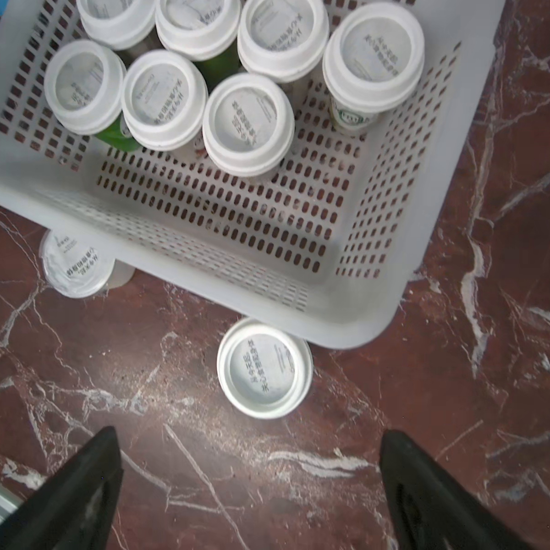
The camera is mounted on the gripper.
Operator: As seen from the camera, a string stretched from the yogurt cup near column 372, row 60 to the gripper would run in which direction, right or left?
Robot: left
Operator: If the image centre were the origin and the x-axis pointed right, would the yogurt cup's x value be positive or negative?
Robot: positive
